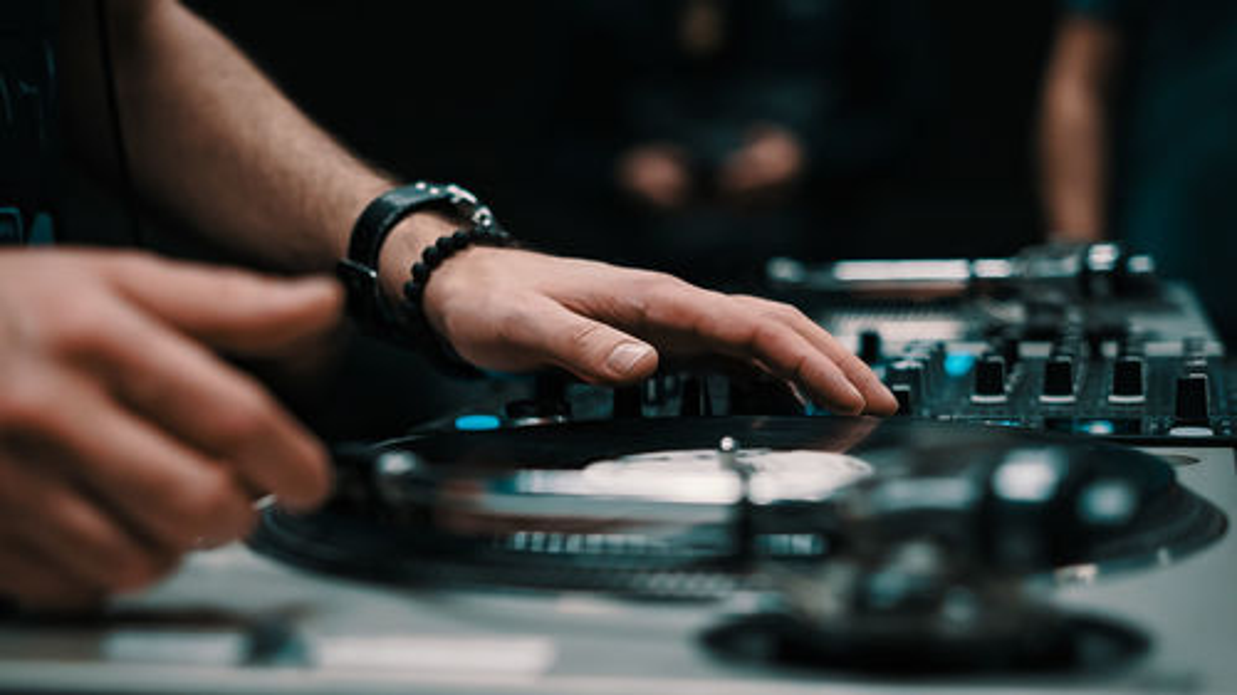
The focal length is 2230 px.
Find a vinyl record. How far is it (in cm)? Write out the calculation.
Position in the image: (736, 500)
Edge pixels: (268, 515), (1203, 500)
Size in pixels = sqrt((1203 - 268)^2 + (515 - 500)^2) = 935 px
True size ≈ 26.9 cm
Distance = focal length * true size / size in pixels = 2230 * 26.9 / 935 = 64.2 cm
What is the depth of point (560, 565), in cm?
63.2
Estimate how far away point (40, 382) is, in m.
0.576
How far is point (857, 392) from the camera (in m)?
0.854
